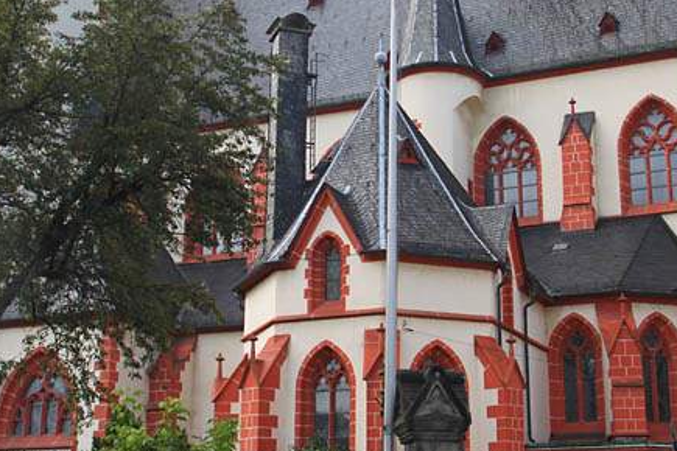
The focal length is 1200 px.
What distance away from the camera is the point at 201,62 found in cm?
2053

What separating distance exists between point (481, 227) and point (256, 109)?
5.05m

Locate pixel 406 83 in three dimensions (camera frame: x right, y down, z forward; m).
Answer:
(1.65, -3.43, 28.83)

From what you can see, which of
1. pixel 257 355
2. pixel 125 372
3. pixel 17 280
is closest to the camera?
pixel 17 280

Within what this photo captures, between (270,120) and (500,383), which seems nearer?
(500,383)

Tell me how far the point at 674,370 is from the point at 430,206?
249 inches

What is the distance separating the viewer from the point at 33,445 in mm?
29256

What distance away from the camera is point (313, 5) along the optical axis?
112 feet

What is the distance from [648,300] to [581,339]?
1593mm

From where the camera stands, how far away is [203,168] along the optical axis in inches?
801

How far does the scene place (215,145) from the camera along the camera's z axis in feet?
66.4

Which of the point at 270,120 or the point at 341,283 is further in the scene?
the point at 270,120

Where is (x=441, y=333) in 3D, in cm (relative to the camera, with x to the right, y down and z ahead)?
(184, 194, 2164)

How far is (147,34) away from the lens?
19547 millimetres

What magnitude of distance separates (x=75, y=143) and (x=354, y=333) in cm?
598

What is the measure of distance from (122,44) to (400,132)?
6933mm

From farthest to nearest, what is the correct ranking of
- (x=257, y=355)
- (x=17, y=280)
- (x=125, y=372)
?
1. (x=125, y=372)
2. (x=257, y=355)
3. (x=17, y=280)

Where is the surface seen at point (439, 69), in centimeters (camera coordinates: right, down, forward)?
(241, -373, 2857)

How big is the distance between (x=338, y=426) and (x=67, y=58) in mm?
7985

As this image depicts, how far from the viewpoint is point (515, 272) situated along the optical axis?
23.6 meters

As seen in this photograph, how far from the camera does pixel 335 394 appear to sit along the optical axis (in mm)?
21795

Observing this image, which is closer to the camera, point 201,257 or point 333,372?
point 333,372

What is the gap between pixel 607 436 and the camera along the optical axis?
24078 mm
